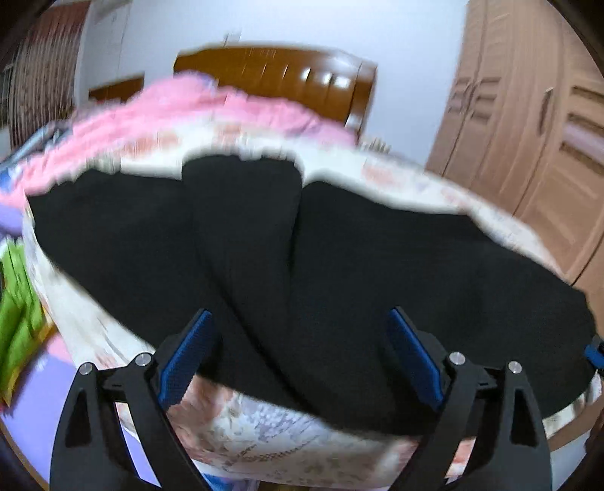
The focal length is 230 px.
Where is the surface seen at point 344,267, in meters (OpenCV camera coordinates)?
(0.035, 0.015, 0.187)

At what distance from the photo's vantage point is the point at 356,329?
147 mm

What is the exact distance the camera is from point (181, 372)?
0.07m

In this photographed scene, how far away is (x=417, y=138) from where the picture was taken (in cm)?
156.6

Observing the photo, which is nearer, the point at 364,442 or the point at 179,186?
the point at 364,442

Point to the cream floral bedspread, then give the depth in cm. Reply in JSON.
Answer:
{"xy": [264, 438], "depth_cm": 10.2}

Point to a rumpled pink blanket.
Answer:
(196, 110)

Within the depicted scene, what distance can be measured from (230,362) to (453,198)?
1.809 feet

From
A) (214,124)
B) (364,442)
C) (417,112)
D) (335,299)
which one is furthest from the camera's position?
(417,112)

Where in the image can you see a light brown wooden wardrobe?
[536,125]

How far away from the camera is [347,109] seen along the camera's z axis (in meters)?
1.45

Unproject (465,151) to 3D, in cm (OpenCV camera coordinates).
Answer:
(95.2, -56.5, 101.5)

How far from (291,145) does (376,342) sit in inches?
17.91

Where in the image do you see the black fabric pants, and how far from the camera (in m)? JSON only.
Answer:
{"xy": [340, 264], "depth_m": 0.189}

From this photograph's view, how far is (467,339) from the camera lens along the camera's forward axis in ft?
0.49

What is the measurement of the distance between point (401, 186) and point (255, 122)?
0.75m

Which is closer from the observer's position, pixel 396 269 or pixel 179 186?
pixel 396 269

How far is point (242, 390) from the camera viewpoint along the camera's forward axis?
0.377 ft

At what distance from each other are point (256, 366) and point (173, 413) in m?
0.06

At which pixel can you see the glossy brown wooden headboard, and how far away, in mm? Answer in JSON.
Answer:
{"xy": [287, 72], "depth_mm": 1391}

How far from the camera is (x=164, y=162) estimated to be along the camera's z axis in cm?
32.7

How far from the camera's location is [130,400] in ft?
0.15
